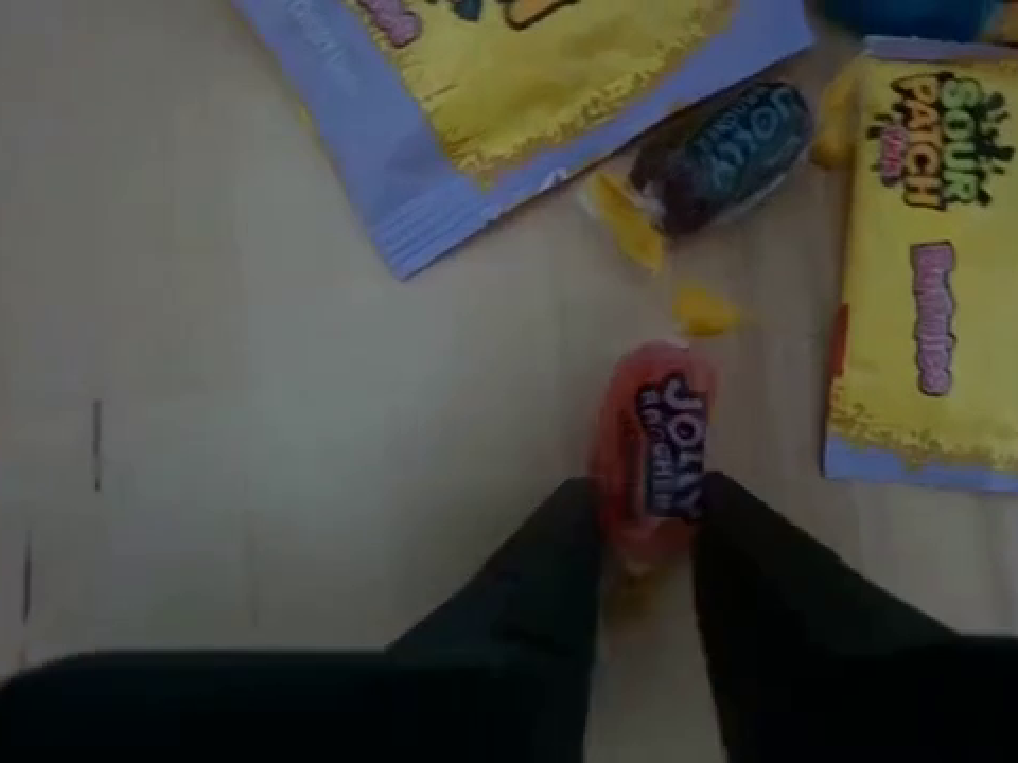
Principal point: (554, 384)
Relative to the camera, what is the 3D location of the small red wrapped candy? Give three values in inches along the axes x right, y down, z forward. (0.5, 0.3, 3.7)
